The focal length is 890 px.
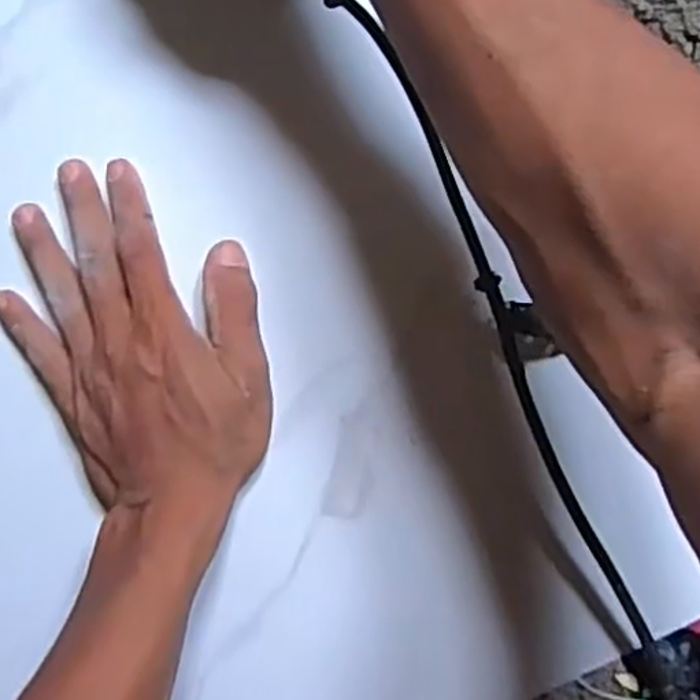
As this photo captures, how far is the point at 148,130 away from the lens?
18.62 inches

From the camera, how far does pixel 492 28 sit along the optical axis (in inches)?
10.64

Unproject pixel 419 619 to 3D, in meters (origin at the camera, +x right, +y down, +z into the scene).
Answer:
(0.036, 0.127, 0.481)

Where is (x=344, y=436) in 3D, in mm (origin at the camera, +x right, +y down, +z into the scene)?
(-2, 38, 471)

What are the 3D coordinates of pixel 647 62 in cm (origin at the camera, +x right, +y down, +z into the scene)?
(9.0, -8.8, 25.5)

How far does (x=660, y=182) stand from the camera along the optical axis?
0.809 feet

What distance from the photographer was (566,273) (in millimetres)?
275

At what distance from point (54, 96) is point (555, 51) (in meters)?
0.317

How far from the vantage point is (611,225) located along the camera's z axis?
0.256 m

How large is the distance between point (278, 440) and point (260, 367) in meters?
0.044

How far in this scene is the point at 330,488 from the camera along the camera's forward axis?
18.75 inches

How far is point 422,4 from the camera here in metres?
0.284

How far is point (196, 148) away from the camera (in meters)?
0.469

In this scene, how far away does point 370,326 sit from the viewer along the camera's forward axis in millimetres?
461
